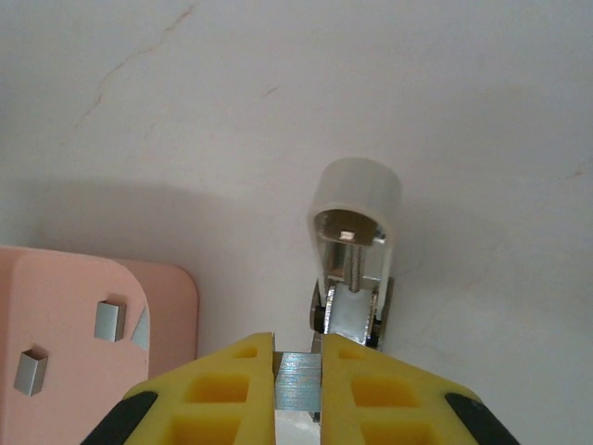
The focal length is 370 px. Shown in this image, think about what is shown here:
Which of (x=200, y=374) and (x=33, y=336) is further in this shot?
(x=33, y=336)

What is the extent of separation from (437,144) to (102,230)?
164 millimetres

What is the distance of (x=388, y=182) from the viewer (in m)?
0.09

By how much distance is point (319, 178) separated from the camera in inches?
6.11

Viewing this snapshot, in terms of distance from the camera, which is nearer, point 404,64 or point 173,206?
point 404,64

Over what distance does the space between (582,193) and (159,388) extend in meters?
0.15

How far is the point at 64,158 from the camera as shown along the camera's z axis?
0.19 metres

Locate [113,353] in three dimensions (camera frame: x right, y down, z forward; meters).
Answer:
(-0.090, 0.065, 0.179)

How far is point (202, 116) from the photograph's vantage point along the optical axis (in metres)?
0.17

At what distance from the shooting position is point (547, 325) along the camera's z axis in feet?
0.43

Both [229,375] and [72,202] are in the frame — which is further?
[72,202]

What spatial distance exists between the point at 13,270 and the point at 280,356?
188 millimetres

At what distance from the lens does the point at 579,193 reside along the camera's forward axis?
0.13 meters

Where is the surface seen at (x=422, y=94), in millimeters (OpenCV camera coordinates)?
(51, -51, 144)

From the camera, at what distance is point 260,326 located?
0.529ft

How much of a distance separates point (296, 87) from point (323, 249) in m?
0.09

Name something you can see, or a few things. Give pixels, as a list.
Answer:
- white stapler (354, 251)

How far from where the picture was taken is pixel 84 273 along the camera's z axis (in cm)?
18.5
